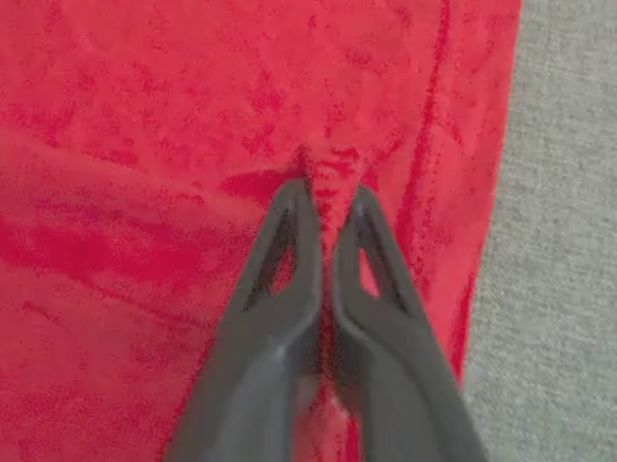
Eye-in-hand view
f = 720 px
Question: Estimate depth: the spot at pixel (219,416). Answer in inches. No need to be exact. Format: JSON
Answer: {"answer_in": 3}

Question: dist the spot at pixel (244,206) to the spot at pixel (219,416)? Answer in inches. No need to be exact. Format: JSON
Answer: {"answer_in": 3}

Question: Camera-to-spot at pixel (190,439) range? Answer in inches. No need to be exact. Format: JSON
Answer: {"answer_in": 3}

Question: Find the depth of the spot at pixel (194,217). Answer in inches. No need to be exact. Format: JSON
Answer: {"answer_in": 5}

Question: I want to know how far the spot at pixel (489,121) is from the camera. Answer in inches. No need to be exact. Format: JSON
Answer: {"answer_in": 6}

